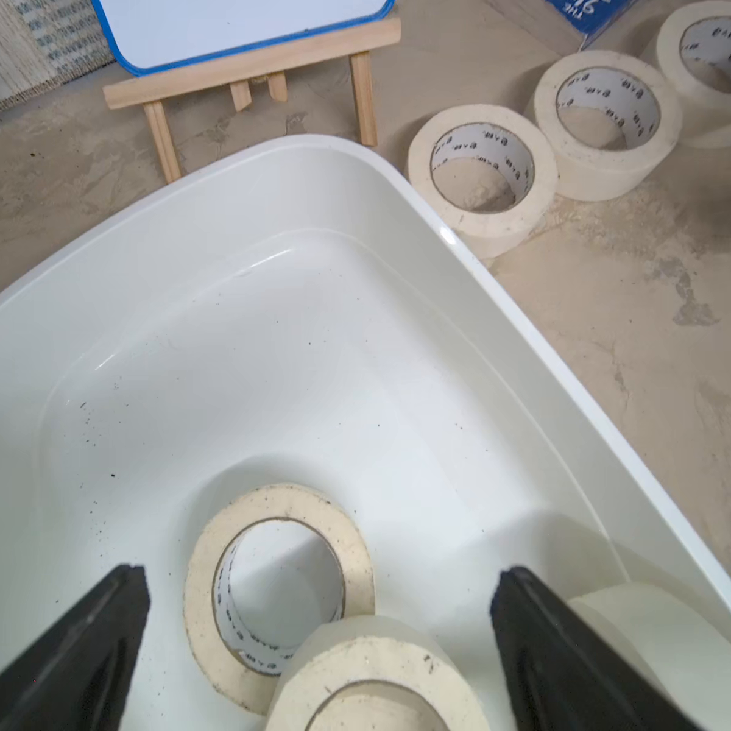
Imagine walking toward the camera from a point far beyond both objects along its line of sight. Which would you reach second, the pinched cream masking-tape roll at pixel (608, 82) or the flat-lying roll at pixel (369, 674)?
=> the flat-lying roll
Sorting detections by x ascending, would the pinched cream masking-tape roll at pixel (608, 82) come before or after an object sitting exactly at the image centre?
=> after
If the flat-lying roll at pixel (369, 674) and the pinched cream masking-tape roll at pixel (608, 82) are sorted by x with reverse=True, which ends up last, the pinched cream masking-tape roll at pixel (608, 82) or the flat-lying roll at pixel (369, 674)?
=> the flat-lying roll
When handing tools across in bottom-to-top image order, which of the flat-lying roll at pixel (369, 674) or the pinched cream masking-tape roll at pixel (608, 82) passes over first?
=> the flat-lying roll
